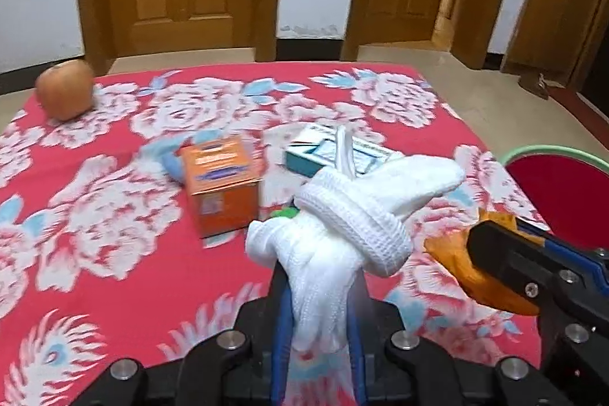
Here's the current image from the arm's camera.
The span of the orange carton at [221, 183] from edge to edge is 0.046 m.
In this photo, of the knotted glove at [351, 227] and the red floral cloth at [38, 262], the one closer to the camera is the knotted glove.
